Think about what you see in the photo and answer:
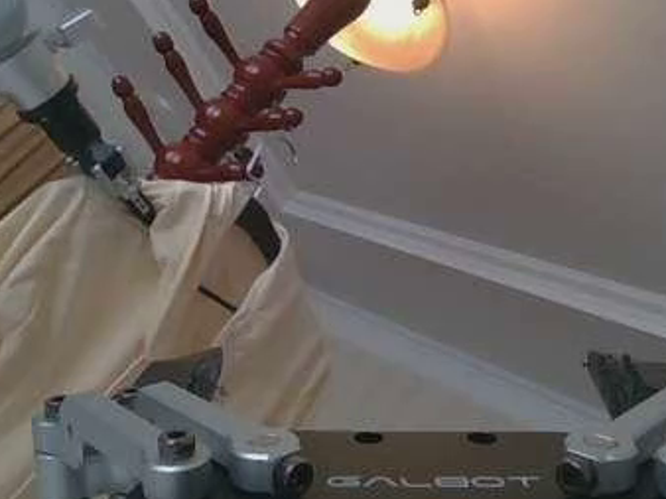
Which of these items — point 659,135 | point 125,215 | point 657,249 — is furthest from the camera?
point 657,249

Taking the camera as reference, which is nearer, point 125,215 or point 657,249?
point 125,215

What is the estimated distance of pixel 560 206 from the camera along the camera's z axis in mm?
2932

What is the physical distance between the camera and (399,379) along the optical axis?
473.3 cm

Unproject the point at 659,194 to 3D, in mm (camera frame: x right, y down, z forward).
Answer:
(1085, -183, 2503)

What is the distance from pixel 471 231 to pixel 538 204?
58.0cm

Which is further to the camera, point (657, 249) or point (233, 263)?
point (657, 249)

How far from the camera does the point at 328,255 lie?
15.387 feet

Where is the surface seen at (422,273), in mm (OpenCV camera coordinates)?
(466, 117, 3984)

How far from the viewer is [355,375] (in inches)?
193.64

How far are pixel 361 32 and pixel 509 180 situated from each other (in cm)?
119.7

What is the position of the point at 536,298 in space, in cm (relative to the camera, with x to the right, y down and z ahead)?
(89.5, 21.3, 336.4)

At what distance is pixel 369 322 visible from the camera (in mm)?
5137

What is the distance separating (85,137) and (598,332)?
2.827 meters

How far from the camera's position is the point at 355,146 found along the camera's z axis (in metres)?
3.640

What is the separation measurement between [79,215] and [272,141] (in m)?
3.243

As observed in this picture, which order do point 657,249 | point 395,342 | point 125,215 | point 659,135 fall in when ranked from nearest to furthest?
point 125,215 < point 659,135 < point 657,249 < point 395,342

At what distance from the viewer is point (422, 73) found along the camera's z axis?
280.5 cm

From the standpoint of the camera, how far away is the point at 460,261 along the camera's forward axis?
364.4 centimetres

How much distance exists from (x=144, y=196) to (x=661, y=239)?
7.479 ft

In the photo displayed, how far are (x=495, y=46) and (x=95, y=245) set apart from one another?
191.9 cm

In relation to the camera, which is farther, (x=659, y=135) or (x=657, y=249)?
(x=657, y=249)

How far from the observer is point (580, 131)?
250.3cm
